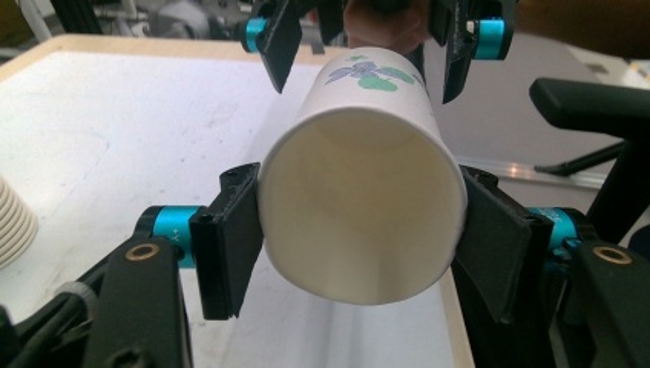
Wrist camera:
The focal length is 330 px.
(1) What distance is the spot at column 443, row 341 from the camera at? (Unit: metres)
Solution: 0.202
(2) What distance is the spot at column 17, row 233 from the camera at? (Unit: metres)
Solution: 0.234
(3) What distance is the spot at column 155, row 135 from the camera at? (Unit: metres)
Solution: 0.343
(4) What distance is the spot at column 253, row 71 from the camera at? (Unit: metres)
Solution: 0.457
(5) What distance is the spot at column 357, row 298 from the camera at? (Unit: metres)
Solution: 0.100
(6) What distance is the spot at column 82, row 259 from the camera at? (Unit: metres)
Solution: 0.235
